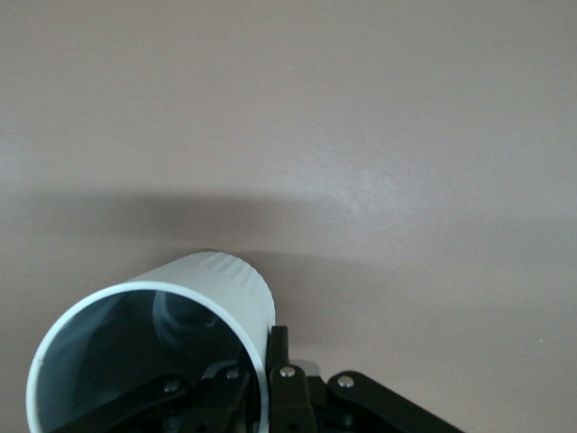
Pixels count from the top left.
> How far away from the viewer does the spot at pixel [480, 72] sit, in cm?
23.2 cm.
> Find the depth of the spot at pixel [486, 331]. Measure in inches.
9.5 in.
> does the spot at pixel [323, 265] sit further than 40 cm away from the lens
No.
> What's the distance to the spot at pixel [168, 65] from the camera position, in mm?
223 mm.
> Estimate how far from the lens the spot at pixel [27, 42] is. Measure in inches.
8.6 in.
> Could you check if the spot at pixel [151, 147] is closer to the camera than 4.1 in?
No.
